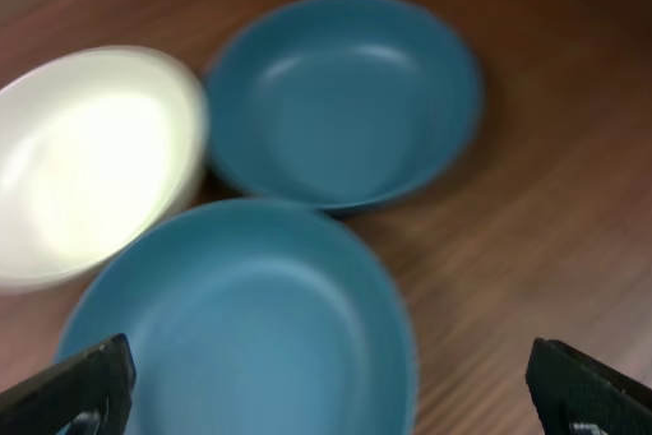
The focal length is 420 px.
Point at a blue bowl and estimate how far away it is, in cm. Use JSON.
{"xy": [249, 299], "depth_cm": 28.4}
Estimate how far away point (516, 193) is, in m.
0.30
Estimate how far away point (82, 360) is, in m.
0.08
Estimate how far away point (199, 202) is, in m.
0.33
